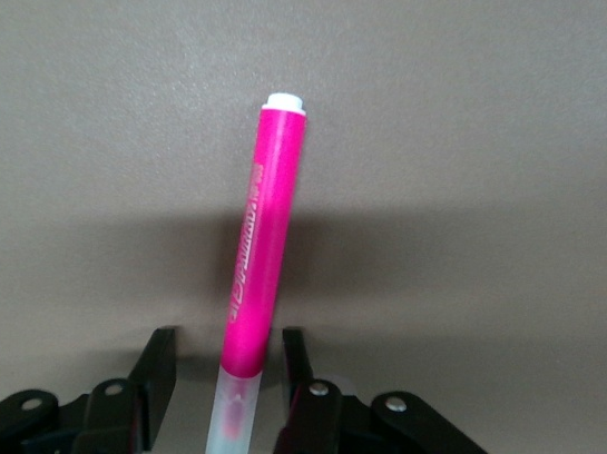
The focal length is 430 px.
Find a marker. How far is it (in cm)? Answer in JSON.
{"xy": [281, 125], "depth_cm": 13.3}
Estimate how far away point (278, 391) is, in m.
0.155
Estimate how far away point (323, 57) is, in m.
0.146
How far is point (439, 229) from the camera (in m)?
0.150
